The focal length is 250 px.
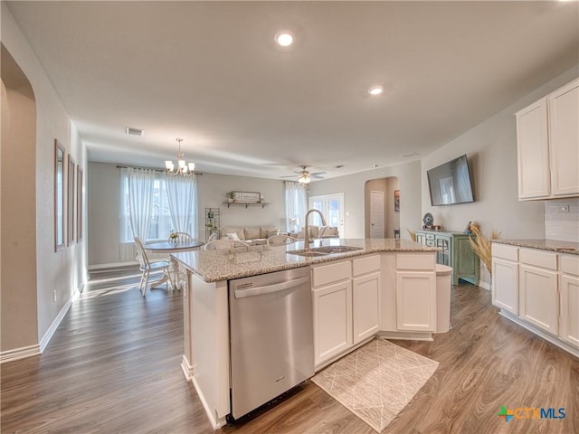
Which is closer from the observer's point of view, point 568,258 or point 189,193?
point 568,258

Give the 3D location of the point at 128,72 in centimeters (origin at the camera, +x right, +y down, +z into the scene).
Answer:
(-151, -135, 230)

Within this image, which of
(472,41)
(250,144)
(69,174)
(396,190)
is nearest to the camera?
(472,41)

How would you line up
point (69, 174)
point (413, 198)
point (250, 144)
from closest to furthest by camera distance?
1. point (69, 174)
2. point (250, 144)
3. point (413, 198)

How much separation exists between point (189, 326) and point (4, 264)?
1.69 metres

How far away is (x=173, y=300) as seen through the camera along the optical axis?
3.64m

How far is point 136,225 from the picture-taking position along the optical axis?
625cm

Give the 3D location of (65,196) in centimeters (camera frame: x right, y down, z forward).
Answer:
(-289, -26, 316)

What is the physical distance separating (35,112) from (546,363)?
4804mm

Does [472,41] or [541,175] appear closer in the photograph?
[472,41]

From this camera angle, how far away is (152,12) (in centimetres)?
163

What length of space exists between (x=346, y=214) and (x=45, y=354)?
762cm

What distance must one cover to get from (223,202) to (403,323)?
6410mm

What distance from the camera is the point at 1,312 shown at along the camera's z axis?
6.72 ft

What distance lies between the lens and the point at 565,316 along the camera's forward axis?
2074 millimetres

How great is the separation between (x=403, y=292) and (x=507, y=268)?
52.4 inches

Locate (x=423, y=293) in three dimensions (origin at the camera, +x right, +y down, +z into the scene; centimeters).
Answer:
(129, 73, 236)

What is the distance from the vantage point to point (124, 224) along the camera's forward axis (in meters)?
6.25

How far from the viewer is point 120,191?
619 cm

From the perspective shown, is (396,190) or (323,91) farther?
(396,190)

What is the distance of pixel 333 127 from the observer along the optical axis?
12.5 ft

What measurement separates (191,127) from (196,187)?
3.78 m

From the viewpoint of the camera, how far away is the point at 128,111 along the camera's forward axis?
313cm
